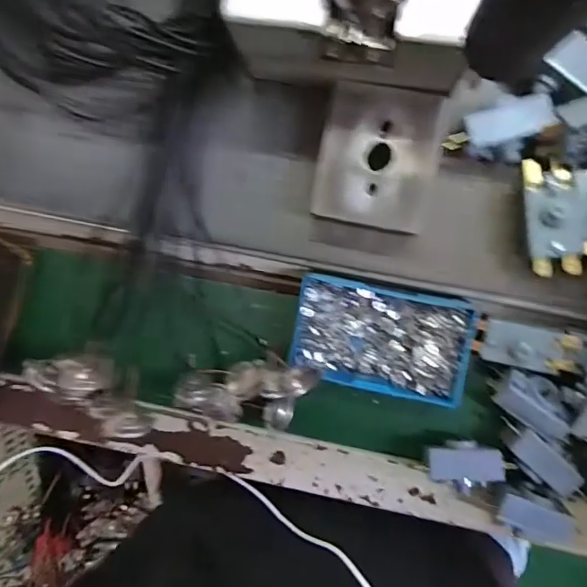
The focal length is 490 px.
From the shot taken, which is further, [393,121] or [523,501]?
[523,501]

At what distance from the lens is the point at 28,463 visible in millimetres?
973

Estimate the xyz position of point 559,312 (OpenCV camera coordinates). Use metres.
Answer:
(0.172, 0.012, 0.320)

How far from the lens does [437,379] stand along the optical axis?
0.33 m

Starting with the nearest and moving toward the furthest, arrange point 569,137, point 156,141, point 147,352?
point 569,137 → point 156,141 → point 147,352

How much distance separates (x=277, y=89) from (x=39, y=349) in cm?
24.6

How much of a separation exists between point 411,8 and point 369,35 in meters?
0.02

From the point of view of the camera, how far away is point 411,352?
0.34m

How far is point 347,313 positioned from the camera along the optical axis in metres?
0.34

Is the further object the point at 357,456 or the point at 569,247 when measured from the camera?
the point at 357,456

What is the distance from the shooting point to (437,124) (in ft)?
0.94

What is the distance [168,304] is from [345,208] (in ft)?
0.46

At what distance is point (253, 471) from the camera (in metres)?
0.36

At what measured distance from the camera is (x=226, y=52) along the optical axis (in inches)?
11.51

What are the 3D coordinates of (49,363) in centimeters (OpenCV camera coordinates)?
(-16.0, 4.6, 32.4)

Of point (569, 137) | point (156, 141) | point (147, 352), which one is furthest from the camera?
point (147, 352)

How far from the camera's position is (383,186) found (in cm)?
29.1

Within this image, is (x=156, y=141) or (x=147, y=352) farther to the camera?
(x=147, y=352)

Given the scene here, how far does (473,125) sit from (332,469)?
246 mm

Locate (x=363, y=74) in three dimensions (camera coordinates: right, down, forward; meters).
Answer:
(0.038, -0.119, 0.267)

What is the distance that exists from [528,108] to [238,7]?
16.8 cm

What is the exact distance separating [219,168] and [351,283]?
116 mm

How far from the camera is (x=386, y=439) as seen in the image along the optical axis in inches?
15.46
